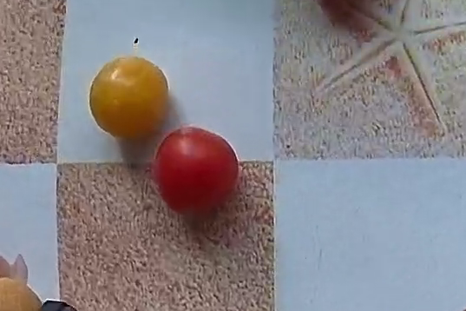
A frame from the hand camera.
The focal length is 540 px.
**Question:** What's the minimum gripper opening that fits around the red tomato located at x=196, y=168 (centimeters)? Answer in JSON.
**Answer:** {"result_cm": 2.2}

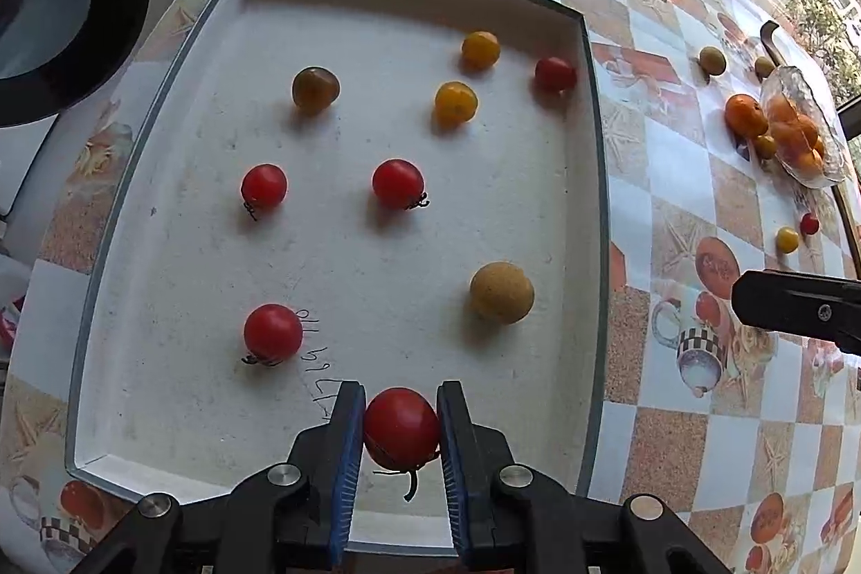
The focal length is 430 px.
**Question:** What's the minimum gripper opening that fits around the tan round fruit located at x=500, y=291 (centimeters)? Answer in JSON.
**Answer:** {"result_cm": 2.8}

